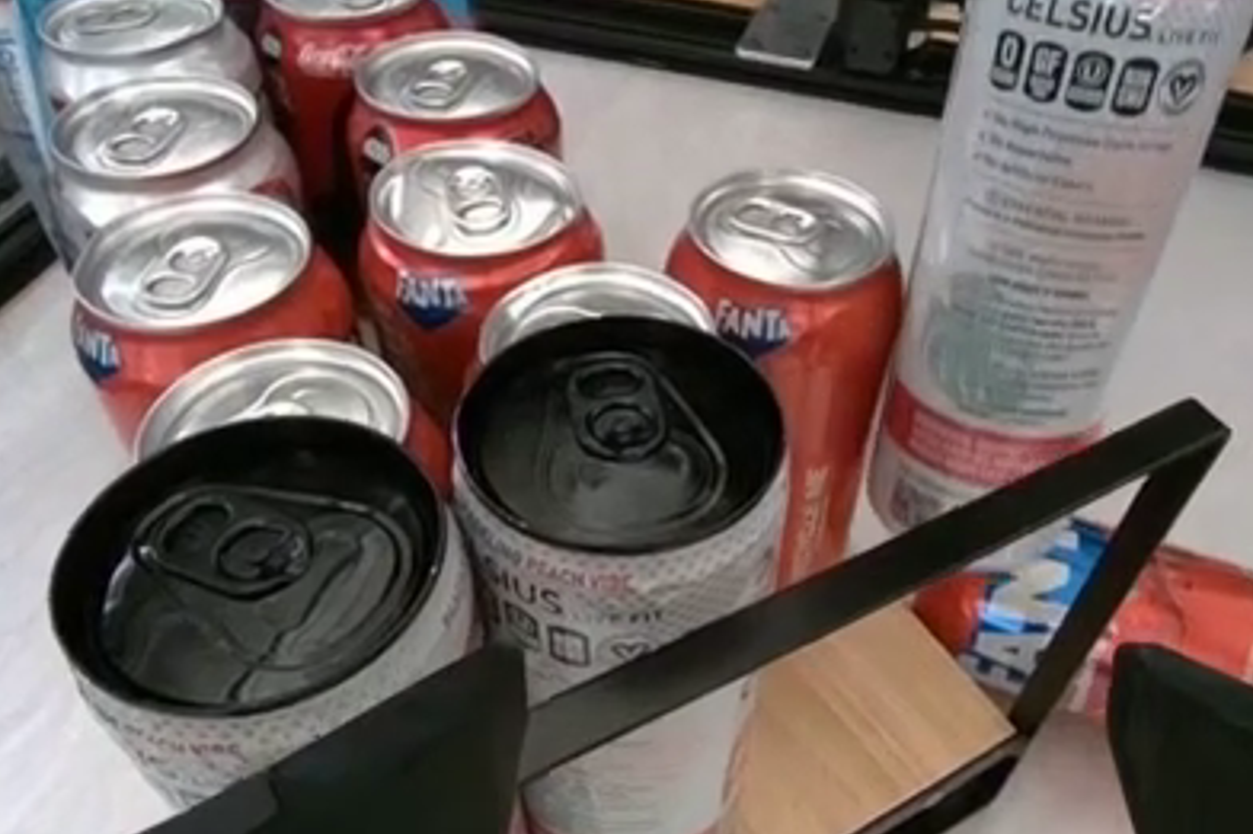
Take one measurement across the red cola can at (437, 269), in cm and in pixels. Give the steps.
Physical size ~ 6.4 cm
Edge pixels: (379, 332), (545, 155)
Apparent size = sqrt((545 - 379)**2 + (332 - 155)**2) = 243 px
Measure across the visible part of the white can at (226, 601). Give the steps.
Physical size ~ 5.3 cm
Edge pixels: (81, 685), (430, 485)
Apparent size = sqrt((430 - 81)**2 + (685 - 485)**2) = 402 px
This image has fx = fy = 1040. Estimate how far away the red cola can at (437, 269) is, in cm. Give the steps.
Depth = focal length * physical size / apparent size = 1040 * 6.4 / 243 = 27.4 cm
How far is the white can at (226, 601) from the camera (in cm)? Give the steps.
Depth = focal length * physical size / apparent size = 1040 * 5.3 / 402 = 13.7 cm
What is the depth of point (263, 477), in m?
0.157
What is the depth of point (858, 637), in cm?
33.0
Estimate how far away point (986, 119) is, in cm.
21.7
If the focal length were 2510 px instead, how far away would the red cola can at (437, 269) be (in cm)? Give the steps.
Depth = focal length * physical size / apparent size = 2510 * 6.4 / 243 = 66.1 cm
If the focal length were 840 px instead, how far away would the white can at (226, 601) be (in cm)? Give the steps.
Depth = focal length * physical size / apparent size = 840 * 5.3 / 402 = 11.1 cm
